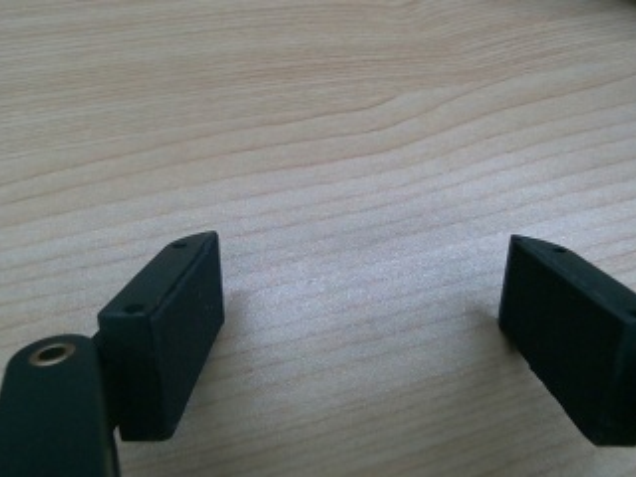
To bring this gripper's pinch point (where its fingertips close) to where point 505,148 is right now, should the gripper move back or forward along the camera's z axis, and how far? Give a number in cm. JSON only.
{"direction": "forward", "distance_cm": 2.1}

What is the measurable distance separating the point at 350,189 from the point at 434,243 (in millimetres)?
29

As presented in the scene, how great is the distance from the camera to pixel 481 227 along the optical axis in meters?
0.121

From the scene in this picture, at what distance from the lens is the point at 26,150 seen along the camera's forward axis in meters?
0.134

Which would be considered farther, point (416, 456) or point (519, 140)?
point (519, 140)

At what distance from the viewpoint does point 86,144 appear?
136 mm

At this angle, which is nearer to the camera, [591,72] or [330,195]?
[330,195]

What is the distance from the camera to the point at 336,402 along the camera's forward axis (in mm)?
99

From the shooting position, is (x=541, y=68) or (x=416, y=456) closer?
(x=416, y=456)

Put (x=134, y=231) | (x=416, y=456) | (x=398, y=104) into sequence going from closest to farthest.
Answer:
(x=416, y=456), (x=134, y=231), (x=398, y=104)

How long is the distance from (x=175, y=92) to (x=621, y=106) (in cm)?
15.0

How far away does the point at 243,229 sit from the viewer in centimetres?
12.1

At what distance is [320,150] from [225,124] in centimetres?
3.2

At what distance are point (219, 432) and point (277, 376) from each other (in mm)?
17

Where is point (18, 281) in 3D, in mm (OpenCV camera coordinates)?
(-79, 11, 114)

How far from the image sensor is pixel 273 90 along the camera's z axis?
0.146 meters

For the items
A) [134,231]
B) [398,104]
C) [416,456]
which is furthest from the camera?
[398,104]

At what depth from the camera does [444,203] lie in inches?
4.91

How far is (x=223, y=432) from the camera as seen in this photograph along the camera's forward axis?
97 mm

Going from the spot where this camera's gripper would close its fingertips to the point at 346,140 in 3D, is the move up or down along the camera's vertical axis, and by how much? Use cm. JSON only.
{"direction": "up", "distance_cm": 3.9}

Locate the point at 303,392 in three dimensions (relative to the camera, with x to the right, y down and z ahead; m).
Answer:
(-0.003, 0.036, 0.100)

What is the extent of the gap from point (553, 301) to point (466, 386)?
1.37 inches

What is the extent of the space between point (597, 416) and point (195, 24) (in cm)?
17.1

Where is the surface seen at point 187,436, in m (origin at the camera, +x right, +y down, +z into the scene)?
(-0.029, 0.044, 0.096)

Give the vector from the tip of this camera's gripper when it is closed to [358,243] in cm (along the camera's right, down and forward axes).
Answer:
(0.1, -0.6, 0.5)

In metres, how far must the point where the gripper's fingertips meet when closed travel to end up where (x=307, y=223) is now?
0.020

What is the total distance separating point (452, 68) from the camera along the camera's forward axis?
152mm
